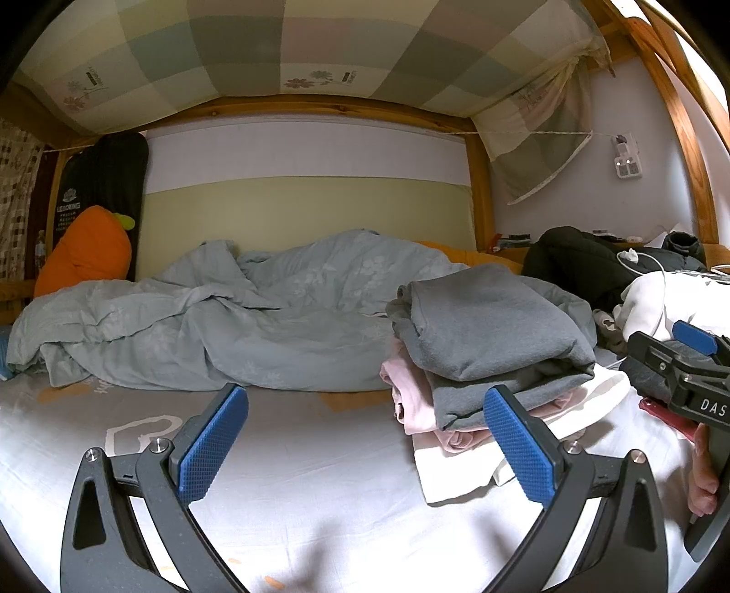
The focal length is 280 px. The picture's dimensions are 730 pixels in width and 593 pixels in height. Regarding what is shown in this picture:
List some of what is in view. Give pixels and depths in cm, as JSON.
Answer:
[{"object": "bare bed sheet", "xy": [297, 456], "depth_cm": 25.0}]

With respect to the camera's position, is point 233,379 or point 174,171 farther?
point 174,171

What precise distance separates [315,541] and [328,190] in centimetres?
103.6

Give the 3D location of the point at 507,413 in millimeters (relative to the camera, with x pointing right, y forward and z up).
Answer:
(51, 84, -39)

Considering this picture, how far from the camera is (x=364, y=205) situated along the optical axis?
1.03m

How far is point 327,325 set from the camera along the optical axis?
1.626 feet

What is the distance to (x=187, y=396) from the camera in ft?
1.24

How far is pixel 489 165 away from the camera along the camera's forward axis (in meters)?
1.11

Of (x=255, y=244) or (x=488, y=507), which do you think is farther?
(x=255, y=244)

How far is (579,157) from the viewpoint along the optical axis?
0.62 m

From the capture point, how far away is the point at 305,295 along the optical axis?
0.69 m

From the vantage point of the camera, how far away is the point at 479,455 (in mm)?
180

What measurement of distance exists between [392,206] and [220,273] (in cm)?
69.3

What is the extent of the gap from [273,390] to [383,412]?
0.604ft

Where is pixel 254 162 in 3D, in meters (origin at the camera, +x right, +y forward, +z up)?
(-0.404, 0.893, 0.524)

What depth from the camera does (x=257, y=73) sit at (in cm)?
61.8

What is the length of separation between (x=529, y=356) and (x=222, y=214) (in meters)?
1.00

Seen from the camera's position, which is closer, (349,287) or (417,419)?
(417,419)
